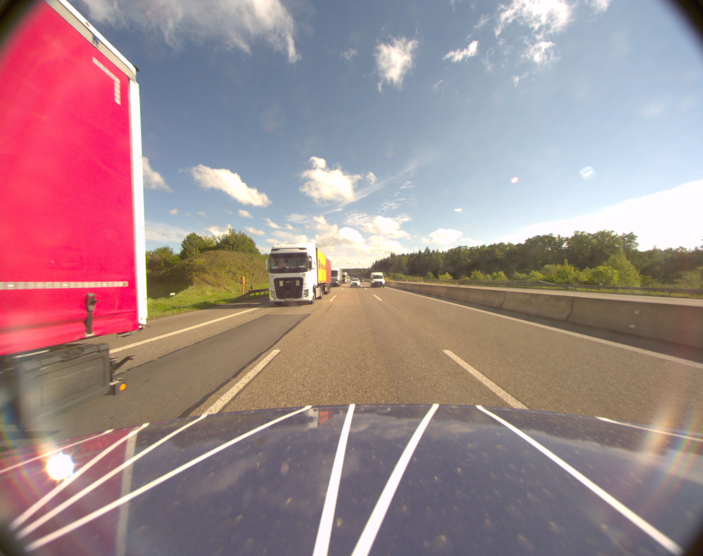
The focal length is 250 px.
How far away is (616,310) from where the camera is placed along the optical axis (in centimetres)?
647

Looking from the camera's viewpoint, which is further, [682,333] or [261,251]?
[261,251]

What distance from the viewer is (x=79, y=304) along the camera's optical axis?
2184 mm

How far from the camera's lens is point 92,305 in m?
2.30

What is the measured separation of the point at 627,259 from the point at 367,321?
2370 inches

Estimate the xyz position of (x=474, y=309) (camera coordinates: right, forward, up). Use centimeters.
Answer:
(586, 1194, -137)

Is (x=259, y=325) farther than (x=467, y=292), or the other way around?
(x=467, y=292)

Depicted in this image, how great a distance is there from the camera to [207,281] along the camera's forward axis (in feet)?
88.0

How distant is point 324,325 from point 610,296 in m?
25.9

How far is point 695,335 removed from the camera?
4950mm

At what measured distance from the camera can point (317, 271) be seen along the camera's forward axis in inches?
672

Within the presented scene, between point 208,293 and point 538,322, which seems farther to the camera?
point 208,293

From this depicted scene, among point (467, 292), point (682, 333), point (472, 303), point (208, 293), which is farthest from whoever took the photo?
point (208, 293)

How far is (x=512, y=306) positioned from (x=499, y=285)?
1502 inches

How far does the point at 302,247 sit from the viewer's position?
14.8 meters

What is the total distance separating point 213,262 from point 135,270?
31135mm

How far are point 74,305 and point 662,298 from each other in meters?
29.8

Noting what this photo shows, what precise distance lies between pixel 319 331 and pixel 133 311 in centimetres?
555

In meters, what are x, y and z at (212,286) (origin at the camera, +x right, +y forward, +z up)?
(-14.70, 25.92, -0.57)

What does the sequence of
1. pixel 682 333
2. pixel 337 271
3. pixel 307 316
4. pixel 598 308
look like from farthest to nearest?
pixel 337 271
pixel 307 316
pixel 598 308
pixel 682 333

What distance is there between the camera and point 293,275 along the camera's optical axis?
47.0 feet

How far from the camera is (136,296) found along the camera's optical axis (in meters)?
2.73

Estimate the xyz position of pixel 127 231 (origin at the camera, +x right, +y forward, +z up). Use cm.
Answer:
(-243, 267, 53)
